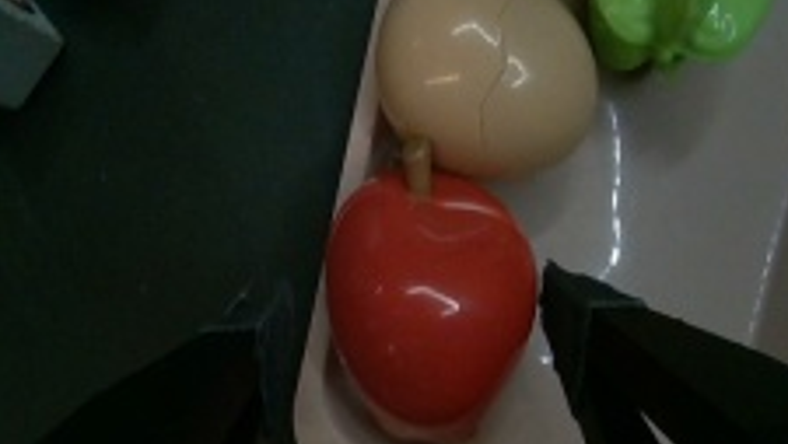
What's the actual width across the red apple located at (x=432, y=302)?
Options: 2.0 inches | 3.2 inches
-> 2.0 inches
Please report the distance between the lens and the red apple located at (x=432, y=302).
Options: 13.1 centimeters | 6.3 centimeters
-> 13.1 centimeters
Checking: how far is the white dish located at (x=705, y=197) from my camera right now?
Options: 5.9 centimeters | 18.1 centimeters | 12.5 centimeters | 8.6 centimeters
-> 18.1 centimeters
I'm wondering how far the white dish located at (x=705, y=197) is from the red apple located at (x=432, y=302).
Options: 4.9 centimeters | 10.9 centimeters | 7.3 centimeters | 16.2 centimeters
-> 10.9 centimeters
